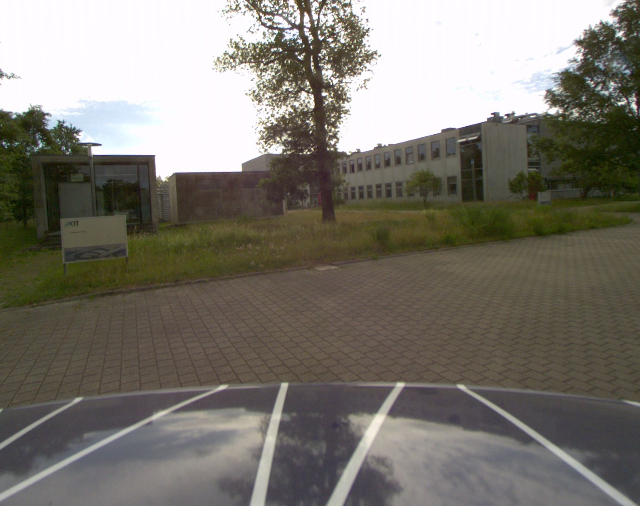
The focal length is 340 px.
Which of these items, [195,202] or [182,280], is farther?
[195,202]

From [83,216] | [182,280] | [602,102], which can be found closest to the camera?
[182,280]

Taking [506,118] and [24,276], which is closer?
[24,276]

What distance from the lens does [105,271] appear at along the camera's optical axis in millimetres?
7703

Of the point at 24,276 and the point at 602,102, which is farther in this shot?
the point at 602,102

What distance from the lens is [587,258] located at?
8.68 meters

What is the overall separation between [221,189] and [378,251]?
770 inches

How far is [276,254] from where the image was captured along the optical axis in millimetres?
9084

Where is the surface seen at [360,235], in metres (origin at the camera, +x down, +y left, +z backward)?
(-0.68, -1.39, -12.70)

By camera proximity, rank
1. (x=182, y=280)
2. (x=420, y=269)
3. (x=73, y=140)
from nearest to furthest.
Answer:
(x=182, y=280)
(x=420, y=269)
(x=73, y=140)

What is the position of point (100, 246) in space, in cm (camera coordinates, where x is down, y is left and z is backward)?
(-13, 497, -730)

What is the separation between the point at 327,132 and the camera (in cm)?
1497

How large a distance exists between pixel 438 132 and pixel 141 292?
36931mm

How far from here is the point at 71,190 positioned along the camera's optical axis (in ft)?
56.9

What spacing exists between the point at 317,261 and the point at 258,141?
10.8m

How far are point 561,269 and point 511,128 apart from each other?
31.8 m

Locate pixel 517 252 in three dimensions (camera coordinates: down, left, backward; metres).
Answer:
(-0.08, -5.06, -9.58)

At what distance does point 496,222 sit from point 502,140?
2640 centimetres

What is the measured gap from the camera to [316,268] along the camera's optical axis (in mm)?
7931

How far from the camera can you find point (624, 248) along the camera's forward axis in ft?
32.5

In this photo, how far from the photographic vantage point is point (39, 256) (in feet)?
41.4

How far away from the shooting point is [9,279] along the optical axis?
326 inches

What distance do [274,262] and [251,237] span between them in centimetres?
302
